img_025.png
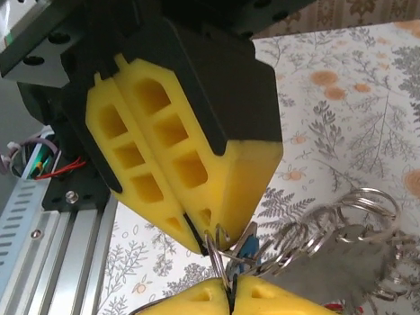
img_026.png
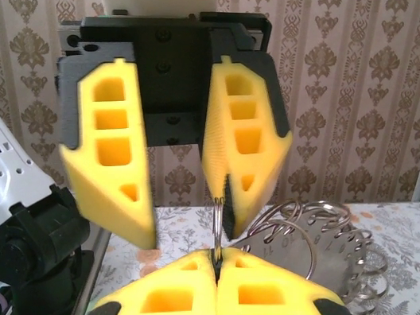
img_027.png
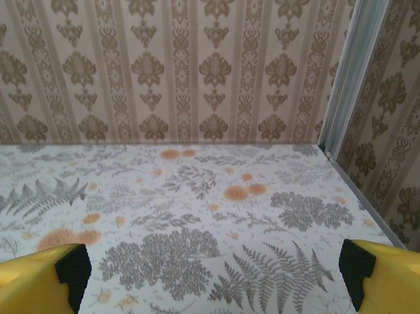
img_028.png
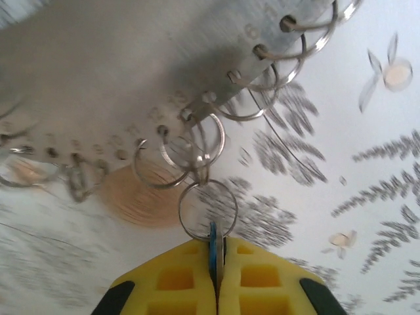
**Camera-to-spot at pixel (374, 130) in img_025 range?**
410mm

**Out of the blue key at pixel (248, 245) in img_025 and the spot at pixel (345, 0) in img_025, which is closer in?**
the blue key at pixel (248, 245) in img_025

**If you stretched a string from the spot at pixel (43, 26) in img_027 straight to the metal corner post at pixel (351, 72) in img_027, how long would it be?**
621mm

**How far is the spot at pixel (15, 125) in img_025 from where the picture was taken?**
518mm

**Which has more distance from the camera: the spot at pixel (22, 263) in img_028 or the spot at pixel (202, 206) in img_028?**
the spot at pixel (22, 263) in img_028

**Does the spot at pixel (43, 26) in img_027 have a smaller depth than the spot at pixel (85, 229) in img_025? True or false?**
false

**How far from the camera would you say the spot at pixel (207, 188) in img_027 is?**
462mm

